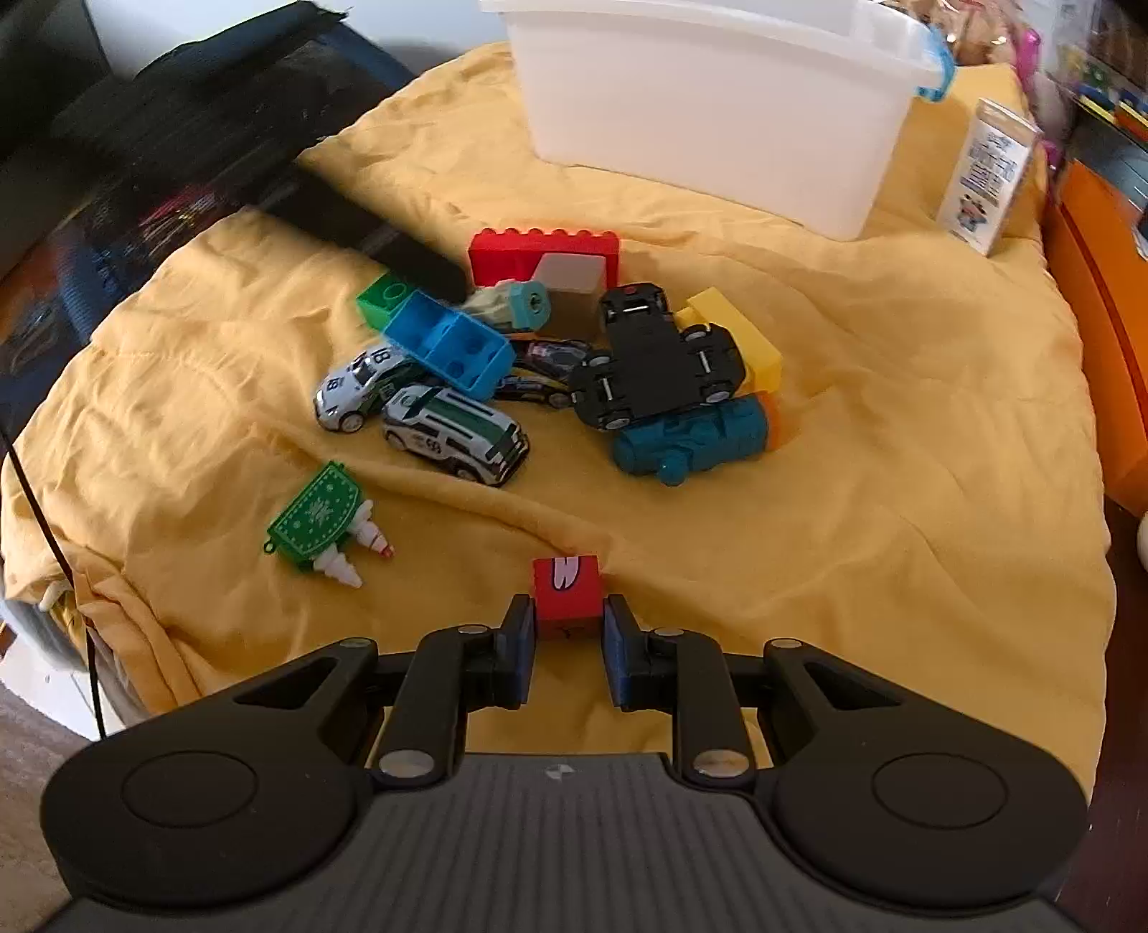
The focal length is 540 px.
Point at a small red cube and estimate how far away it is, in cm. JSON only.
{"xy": [566, 588], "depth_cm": 13.6}
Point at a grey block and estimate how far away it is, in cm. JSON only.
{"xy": [570, 276], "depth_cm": 22.2}
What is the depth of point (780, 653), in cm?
8.6
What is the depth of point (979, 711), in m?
0.137
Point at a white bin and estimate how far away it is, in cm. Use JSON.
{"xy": [717, 115], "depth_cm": 24.7}
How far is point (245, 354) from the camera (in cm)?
24.0
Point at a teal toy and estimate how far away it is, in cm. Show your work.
Location: (692, 438)
Edges: (683, 413), (699, 472)
Size in pixels = sqrt((699 - 683)^2 + (472 - 413)^2) = 61 px
Actual size: about 2.2 cm
Depth = focal length * actual size / size in pixels = 540 * 2.2 / 61 = 19.5 cm
